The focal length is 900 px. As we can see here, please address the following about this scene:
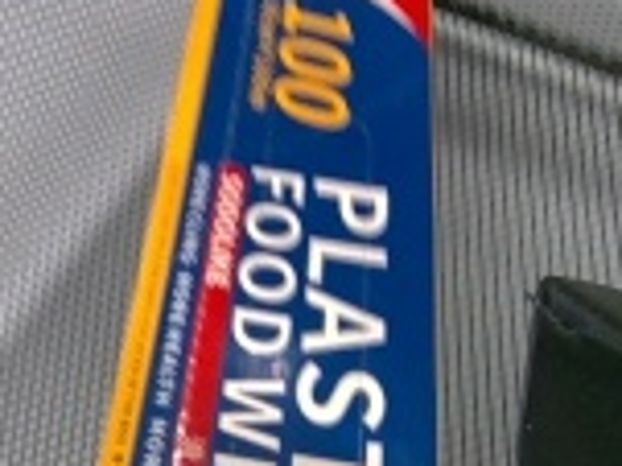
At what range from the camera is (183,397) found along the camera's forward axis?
0.458 ft

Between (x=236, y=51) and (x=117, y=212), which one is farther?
(x=117, y=212)

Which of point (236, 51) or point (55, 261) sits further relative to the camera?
point (55, 261)

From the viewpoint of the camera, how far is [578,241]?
0.850 feet

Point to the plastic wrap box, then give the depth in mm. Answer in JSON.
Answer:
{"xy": [294, 352], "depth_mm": 148}

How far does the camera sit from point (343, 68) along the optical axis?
19.2 centimetres

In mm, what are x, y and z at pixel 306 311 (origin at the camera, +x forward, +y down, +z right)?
(154, 13, -1)

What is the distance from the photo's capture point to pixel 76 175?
0.929ft

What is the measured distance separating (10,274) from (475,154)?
144 millimetres

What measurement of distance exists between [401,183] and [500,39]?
12.7 centimetres

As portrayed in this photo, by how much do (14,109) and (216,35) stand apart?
5.16 inches

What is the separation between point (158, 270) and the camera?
15.4 cm

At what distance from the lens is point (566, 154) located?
271 mm

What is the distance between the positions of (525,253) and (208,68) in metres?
0.113

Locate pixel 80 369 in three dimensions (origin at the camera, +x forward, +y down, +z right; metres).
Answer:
(0.252, 0.040, -0.067)

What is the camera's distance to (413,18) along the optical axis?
20.5 centimetres

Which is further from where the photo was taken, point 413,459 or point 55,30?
point 55,30

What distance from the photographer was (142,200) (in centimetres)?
27.7
